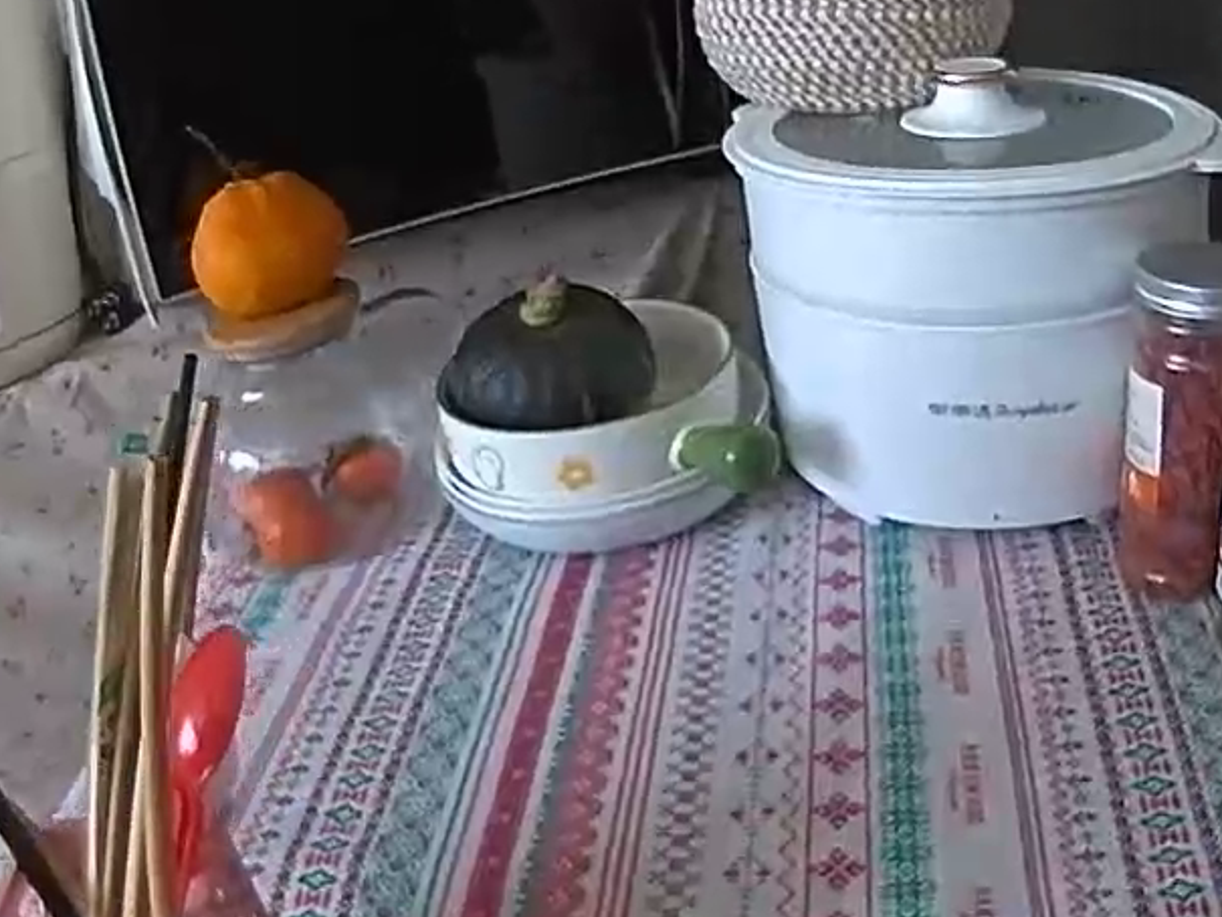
Prompt: I'm wondering whether the squash seen at x=556, y=352 is less wide than 8.9 in. Return JSON.
Response: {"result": true}

Prompt: Is the white pot seen at x=948, y=251 or is the microwave the farther one from the camera? Return JSON.
Response: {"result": "microwave"}

